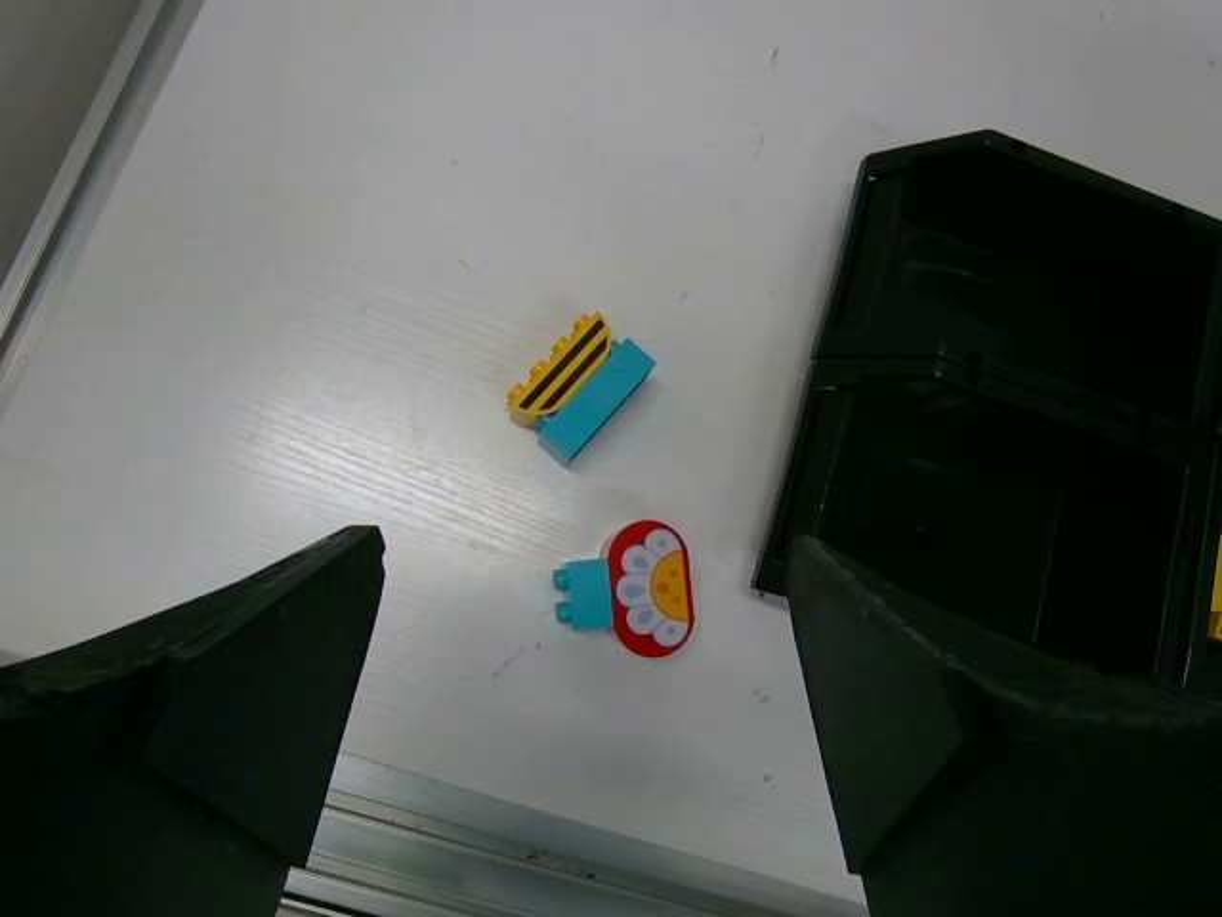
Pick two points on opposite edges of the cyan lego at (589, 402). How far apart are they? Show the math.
True size ≈ 6.6 cm
Endpoints: (547, 450), (639, 347)
Size in the image = sqrt((639 - 547)^2 + (450 - 347)^2) = 138 px
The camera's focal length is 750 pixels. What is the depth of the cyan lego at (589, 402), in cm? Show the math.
Depth = focal length * true size / size in the image = 750 * 6.6 / 138 = 35.9 cm
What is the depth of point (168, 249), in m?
0.369
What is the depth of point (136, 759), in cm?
7.4
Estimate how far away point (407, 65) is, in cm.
40.0
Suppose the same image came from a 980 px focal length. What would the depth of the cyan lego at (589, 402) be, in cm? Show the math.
Depth = focal length * true size / size in the image = 980 * 6.6 / 138 = 46.9 cm
